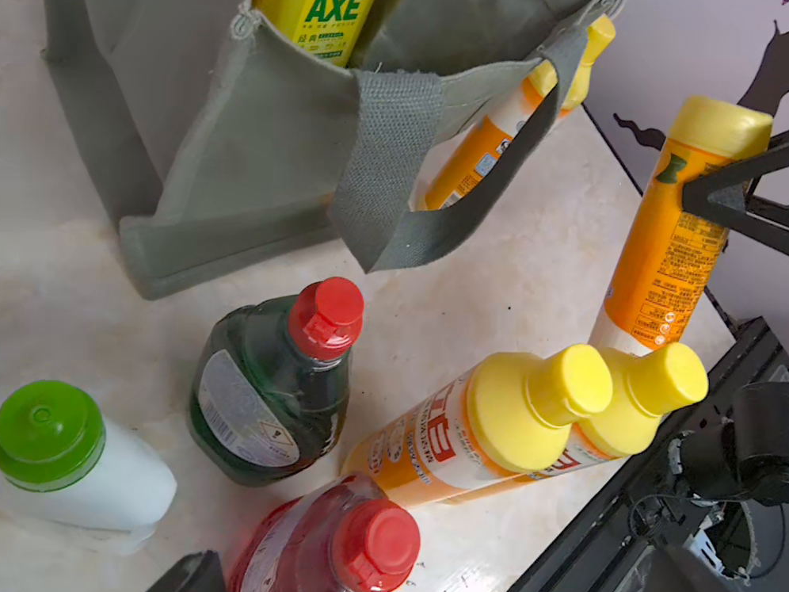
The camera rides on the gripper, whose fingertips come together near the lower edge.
Along the approach direction, how far must the gripper still advance to reach the white bottle? Measure in inches. Number only. 2.4
What's the horizontal offset of the white bottle from the tool tip in this view? Measure in inches. Number only. Positive means left. +4.6
